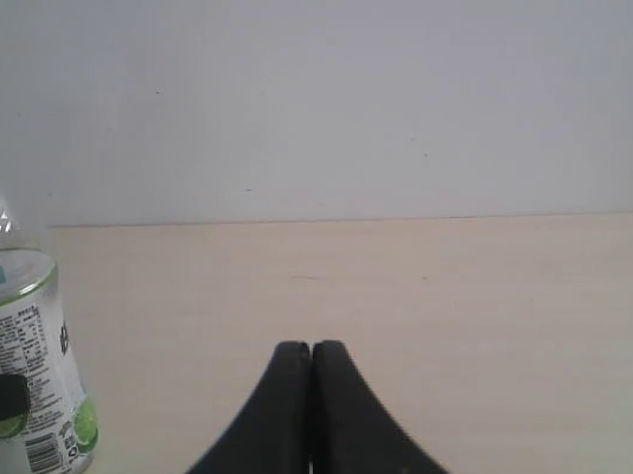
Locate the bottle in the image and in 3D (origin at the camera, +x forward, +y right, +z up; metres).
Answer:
(11, 365), at (0.326, -0.169, -0.071)

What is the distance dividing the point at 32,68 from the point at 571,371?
1.991ft

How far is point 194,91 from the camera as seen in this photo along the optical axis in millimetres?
643

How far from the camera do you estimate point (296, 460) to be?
77 millimetres

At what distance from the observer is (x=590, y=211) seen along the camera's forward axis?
2.293 feet

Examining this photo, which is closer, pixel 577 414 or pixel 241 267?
pixel 577 414

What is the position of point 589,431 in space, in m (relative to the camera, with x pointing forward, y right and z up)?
(0.392, 0.178, -0.127)

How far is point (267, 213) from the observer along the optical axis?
0.714 metres

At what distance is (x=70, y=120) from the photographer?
66.3 cm

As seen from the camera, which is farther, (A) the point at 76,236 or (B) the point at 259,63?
(A) the point at 76,236

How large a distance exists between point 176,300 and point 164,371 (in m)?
0.105

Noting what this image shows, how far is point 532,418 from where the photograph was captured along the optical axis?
15.87 inches

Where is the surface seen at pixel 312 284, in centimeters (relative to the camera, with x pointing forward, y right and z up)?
(57.4, -0.4, -4.7)

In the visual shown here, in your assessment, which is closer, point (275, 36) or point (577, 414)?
point (577, 414)

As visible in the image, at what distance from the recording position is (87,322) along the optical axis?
52.8 centimetres

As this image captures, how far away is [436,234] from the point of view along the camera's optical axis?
664 mm

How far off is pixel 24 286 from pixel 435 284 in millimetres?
370

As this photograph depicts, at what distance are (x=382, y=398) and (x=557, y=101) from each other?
399 millimetres
